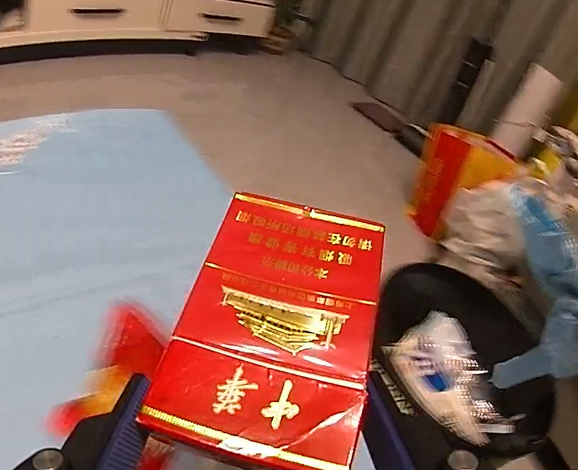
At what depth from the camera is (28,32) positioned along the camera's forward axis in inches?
49.73

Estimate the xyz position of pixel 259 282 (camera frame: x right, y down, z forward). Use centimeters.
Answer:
(-0.8, 1.4, 12.0)

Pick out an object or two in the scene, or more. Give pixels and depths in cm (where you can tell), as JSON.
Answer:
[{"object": "orange bag", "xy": [448, 172], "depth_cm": 121.2}, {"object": "red wrapper", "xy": [115, 356]}, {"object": "red cigarette carton", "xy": [272, 335], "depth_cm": 10.8}, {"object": "white TV cabinet", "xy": [54, 22], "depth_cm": 130.9}, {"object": "black round trash bin", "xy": [536, 328]}]

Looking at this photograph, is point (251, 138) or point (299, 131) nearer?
point (251, 138)

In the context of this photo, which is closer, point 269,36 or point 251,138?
point 251,138

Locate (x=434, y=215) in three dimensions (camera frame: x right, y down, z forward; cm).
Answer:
(46.4, -6.7, 127.7)

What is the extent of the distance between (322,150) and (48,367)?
1386mm

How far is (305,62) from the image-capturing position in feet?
7.84

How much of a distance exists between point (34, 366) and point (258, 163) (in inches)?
44.30

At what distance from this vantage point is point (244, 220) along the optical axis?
13.5 cm

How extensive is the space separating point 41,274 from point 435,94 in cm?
214.1

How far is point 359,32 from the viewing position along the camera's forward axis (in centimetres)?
226.6

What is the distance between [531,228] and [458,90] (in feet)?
5.73

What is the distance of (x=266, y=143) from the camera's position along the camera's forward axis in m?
1.40

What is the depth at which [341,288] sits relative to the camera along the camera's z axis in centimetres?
12.0

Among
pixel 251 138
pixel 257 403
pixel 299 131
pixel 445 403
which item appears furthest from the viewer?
pixel 299 131

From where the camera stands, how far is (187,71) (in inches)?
66.48

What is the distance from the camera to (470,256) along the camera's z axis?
103.3 cm
